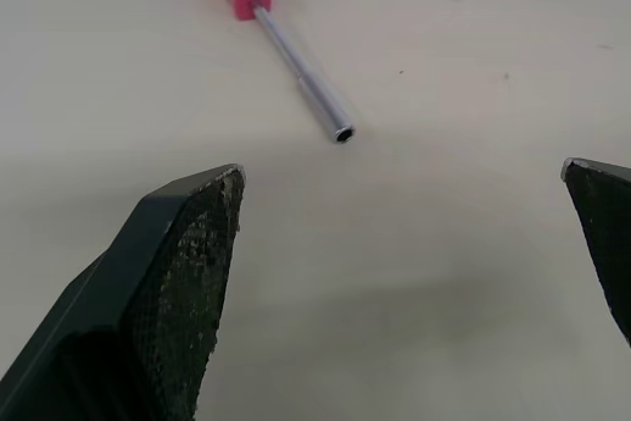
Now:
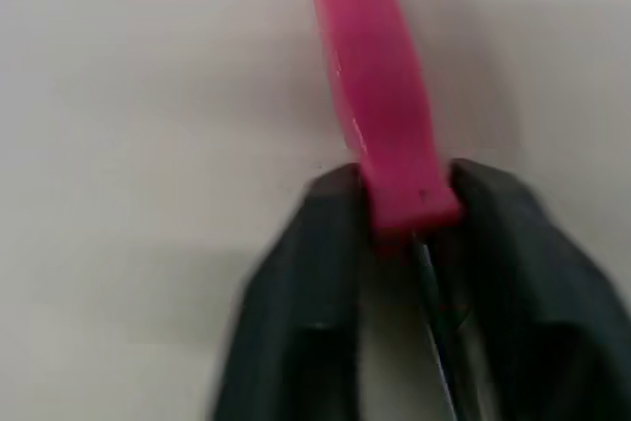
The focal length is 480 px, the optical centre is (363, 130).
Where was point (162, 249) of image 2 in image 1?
[113, 18]
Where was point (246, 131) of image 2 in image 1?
out of view
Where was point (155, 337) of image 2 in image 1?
[121, 38]
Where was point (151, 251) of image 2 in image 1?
[107, 20]
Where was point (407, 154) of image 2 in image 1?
out of view
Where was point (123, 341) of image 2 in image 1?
[104, 43]
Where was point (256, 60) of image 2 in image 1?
out of view
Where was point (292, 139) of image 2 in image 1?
out of view
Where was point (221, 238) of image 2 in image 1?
[143, 10]
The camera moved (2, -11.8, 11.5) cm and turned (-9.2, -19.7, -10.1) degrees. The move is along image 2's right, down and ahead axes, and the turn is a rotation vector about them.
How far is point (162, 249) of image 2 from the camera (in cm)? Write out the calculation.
In image 1: (113, 18)
Lens distortion: small
Corrected for the turn = (113, 18) rotated by (9.2, 19.7, 10.1) degrees = (317, -78)
Shift in y = -78 - 249 = -327 px
Pixels from centre = -78 - 130 = -208 px
Depth = (focal length * move down - pixels from centre * move ahead) / shift = (480 * (-11.8) - (-208) * 11.5) / (-327) = (-5664 - (-2392)) / (-327) = -3272 / (-327) = 10.0 cm
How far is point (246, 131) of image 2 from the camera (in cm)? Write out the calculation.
In image 1: out of view, so can't triangulate
Estimated depth ≈ 11.1 cm
